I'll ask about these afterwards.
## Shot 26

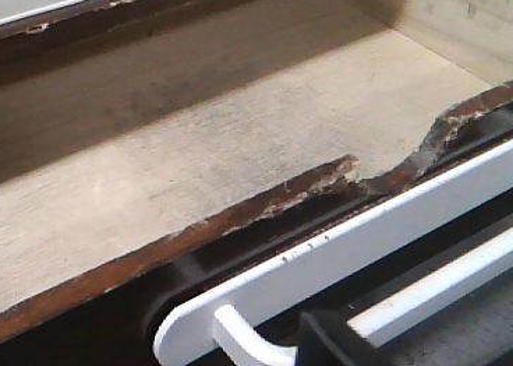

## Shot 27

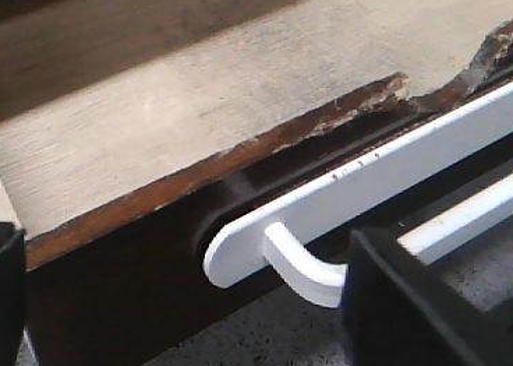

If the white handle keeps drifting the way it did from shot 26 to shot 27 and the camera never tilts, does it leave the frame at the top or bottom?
top
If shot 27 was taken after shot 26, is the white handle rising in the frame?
yes
